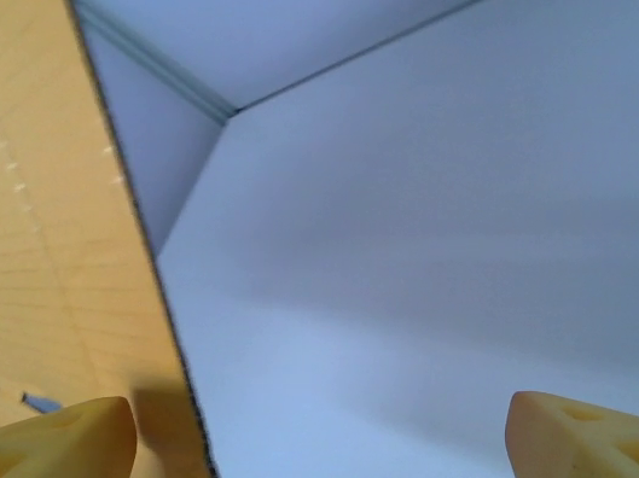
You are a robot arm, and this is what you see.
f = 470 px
Q: Quick one: depth of the point at 91,211?
Options: 8.8 cm | 5.7 cm
A: 8.8 cm
Q: The point at 344,415 nearer to the lens than the point at 59,24?
Options: Yes | No
A: No
Q: How far is the point at 178,98 from me, looking through this camera?
Options: 85.5 cm | 160.8 cm | 302.2 cm | 45.5 cm
A: 85.5 cm
Q: the depth at the point at 28,139?
Options: 9.4 cm | 19.0 cm | 13.3 cm
A: 9.4 cm
Q: I need to know: is the point at 378,296 nearer the camera than the point at 443,34 is?
Options: Yes | No
A: Yes
Q: Determine the distance from the point at 378,296 to the point at 344,415.
Options: 9.3 cm | 15.7 cm | 5.6 cm | 3.3 cm
A: 9.3 cm
Q: How far from the point at 91,211 is the point at 443,34?
Options: 21.7 cm | 14.3 cm | 32.9 cm | 49.8 cm
A: 49.8 cm
